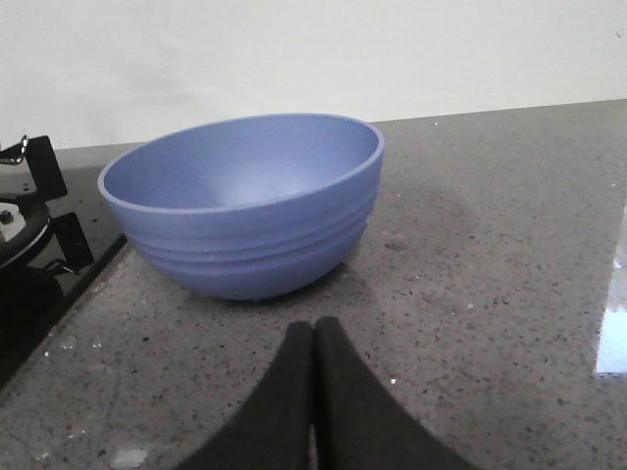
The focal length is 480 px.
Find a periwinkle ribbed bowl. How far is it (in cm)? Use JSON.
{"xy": [247, 208], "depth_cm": 19.8}
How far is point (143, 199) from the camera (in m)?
0.281
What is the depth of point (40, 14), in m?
0.525
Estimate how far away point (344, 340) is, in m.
0.101
